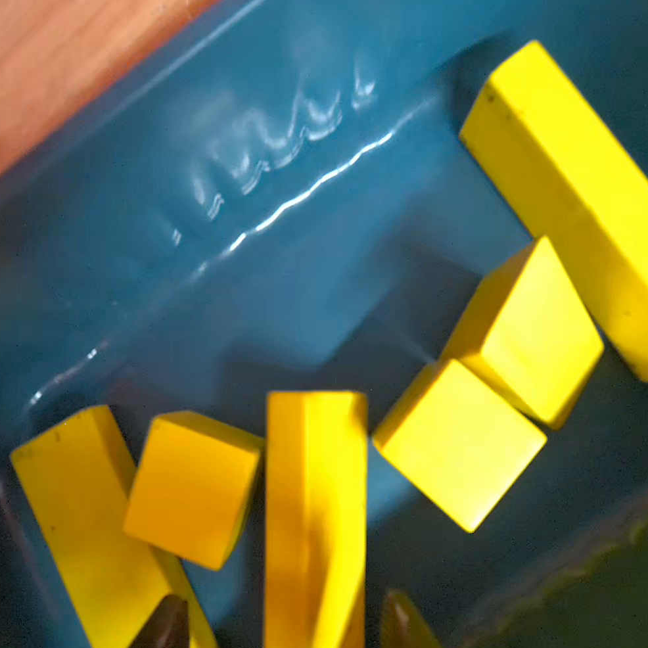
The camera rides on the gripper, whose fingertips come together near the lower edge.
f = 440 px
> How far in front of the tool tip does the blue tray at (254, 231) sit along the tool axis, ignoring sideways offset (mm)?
87 millimetres
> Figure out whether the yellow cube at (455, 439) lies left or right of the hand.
right
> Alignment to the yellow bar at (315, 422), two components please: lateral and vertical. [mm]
right 9 millimetres; up 26 millimetres
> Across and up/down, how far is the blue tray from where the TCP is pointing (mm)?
left 9 millimetres; up 59 millimetres
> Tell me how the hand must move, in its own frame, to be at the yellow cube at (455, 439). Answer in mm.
right 44 millimetres; up 23 millimetres; forward 28 millimetres
